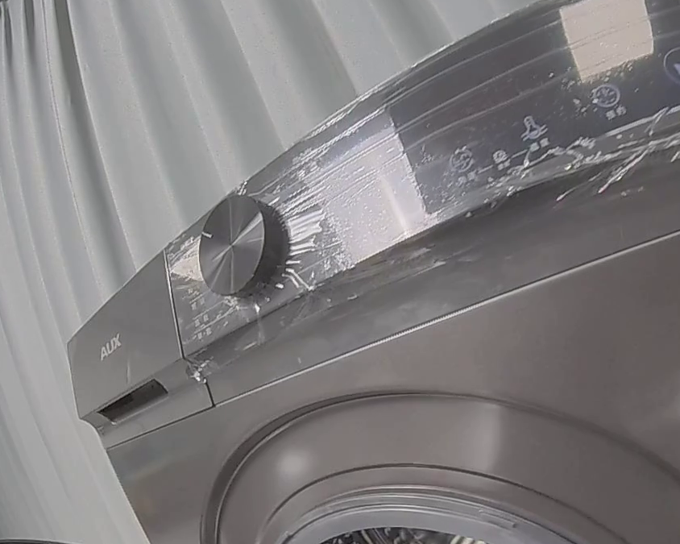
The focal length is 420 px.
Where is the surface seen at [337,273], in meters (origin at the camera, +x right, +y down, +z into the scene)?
(-0.001, 0.001, 0.218)

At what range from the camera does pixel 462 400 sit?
0.201m

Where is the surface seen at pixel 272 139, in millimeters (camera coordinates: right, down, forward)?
(-150, -302, 956)

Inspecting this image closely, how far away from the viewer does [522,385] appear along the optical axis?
0.182m

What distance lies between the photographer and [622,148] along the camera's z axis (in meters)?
0.151

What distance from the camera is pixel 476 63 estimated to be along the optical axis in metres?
0.192

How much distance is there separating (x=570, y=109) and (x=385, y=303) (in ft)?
0.408

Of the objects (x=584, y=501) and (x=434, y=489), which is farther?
(x=434, y=489)

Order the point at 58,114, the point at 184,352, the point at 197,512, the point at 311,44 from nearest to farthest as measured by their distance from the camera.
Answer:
the point at 184,352 → the point at 197,512 → the point at 311,44 → the point at 58,114

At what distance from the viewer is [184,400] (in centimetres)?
29.8

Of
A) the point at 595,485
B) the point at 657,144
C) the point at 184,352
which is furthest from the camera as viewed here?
the point at 184,352

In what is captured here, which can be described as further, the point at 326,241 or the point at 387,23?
the point at 387,23

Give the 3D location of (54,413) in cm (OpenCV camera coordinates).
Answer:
(-113.7, 49.6, 139.2)

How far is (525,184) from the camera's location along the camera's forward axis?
171mm

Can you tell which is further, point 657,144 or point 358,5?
point 358,5

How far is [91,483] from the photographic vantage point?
130.8cm

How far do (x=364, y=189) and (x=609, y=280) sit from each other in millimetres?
123

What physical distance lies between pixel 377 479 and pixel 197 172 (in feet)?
3.111

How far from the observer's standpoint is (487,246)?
18.6 cm

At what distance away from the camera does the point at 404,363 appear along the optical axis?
0.211m

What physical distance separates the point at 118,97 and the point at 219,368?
1179mm

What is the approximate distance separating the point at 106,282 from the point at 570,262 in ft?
4.118

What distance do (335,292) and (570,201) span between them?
4.79 inches
